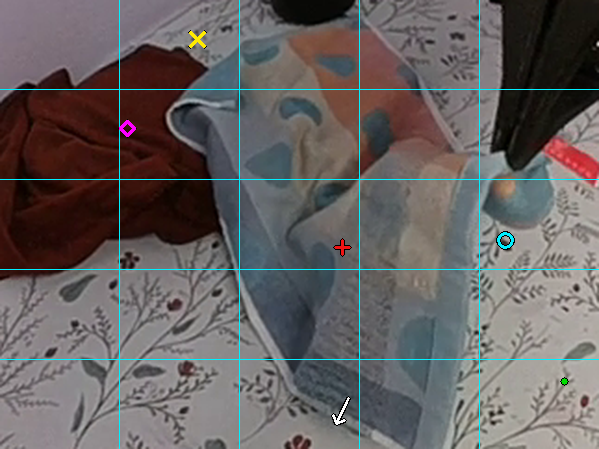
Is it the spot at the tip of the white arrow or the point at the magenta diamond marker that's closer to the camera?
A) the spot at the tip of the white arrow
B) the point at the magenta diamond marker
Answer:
A
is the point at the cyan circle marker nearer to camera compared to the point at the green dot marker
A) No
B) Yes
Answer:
A
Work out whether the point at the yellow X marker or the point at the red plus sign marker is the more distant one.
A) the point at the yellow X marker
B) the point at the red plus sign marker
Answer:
A
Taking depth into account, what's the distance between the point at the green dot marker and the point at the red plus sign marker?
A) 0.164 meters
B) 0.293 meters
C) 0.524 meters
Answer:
A
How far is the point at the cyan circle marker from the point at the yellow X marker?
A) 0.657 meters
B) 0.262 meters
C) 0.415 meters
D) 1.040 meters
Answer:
C
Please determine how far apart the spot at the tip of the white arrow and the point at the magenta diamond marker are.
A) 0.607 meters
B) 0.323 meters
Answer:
B
